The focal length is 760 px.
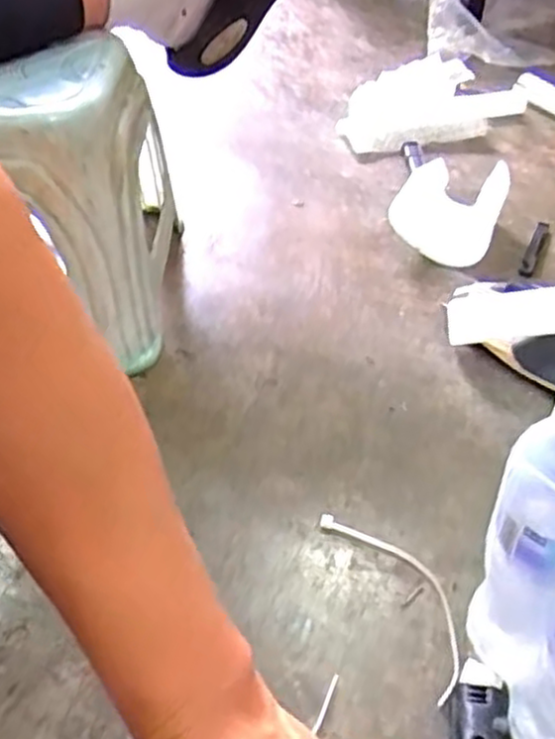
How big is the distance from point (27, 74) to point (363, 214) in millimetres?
416

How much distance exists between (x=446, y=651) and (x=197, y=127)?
775mm

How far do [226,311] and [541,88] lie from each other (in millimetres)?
638

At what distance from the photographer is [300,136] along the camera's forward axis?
39.96 inches

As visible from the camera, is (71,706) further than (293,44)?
No

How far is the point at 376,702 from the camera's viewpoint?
0.457m

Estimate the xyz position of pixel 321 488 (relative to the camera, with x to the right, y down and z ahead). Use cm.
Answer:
(3.3, 8.9, 57.5)

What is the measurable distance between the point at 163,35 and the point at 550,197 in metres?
0.488

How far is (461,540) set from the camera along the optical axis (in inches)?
21.22

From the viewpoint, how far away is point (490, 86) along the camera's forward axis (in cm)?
114.4

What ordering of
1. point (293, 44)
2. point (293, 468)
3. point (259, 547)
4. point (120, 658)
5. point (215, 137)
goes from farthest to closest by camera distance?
point (293, 44)
point (215, 137)
point (293, 468)
point (259, 547)
point (120, 658)

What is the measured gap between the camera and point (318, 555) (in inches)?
20.94

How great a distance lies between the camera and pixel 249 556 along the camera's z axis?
52.8 cm

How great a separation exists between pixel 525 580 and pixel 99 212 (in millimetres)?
393

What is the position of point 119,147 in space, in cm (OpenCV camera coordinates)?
(-12.6, -17.7, 59.1)

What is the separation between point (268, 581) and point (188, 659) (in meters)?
0.211

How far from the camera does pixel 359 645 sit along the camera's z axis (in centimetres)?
48.3

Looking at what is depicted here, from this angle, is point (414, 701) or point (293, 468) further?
point (293, 468)

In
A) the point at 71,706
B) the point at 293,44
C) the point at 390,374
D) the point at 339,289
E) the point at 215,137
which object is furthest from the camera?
the point at 293,44

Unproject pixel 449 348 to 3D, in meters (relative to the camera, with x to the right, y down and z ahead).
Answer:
(0.156, -0.020, 0.698)

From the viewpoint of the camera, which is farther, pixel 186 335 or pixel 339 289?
pixel 339 289

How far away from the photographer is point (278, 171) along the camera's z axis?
0.955 m

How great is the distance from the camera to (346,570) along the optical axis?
0.523 meters
